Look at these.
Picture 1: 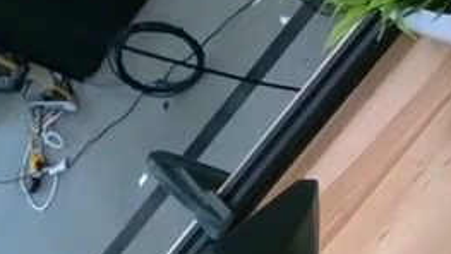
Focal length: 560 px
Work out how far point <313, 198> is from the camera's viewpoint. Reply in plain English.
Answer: Point <313, 198> sits about 97 millimetres away.
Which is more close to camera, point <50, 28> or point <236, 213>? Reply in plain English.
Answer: It looks like point <236, 213> is nearer.
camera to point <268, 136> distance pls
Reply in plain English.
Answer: Maybe 417 millimetres.
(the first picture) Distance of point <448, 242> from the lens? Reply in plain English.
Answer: 309 millimetres.
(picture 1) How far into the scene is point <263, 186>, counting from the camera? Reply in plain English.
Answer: It's about 420 millimetres away.
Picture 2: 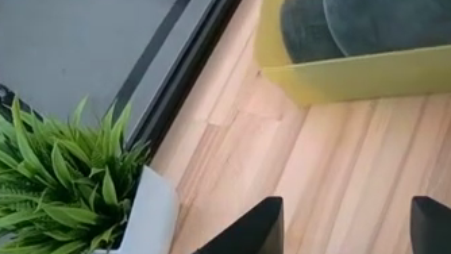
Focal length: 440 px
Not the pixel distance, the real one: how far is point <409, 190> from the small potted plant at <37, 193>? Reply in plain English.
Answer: Just about 252 millimetres.
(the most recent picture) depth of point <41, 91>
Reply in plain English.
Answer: It's about 1915 millimetres away.
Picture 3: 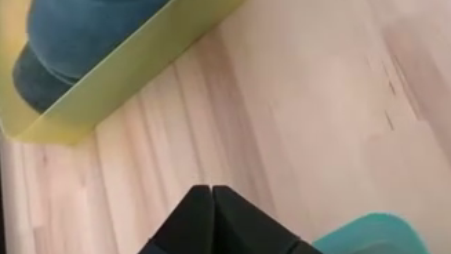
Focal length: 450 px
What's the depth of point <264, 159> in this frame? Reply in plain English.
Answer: Around 349 millimetres.
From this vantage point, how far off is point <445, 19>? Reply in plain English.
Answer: The camera is 330 millimetres from point <445, 19>.
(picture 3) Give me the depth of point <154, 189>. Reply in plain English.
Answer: 378 millimetres or so.
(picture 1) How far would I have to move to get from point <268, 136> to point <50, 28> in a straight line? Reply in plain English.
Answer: It's about 1772 millimetres.
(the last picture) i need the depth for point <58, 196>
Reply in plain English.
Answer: 417 millimetres from the camera.
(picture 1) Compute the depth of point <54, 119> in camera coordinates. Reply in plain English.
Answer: It's 2428 millimetres away.
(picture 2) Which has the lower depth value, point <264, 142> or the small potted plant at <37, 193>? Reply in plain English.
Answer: Should be the small potted plant at <37, 193>.
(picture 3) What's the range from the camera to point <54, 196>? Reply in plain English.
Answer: Close to 419 millimetres.
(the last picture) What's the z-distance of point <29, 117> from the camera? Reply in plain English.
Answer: Point <29, 117> sits about 395 millimetres away.
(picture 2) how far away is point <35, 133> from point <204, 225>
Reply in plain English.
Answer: Best guess: 151 millimetres.
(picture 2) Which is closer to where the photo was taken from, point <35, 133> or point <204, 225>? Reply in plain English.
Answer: Should be point <35, 133>.
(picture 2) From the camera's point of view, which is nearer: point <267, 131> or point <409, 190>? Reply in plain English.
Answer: That would be point <409, 190>.
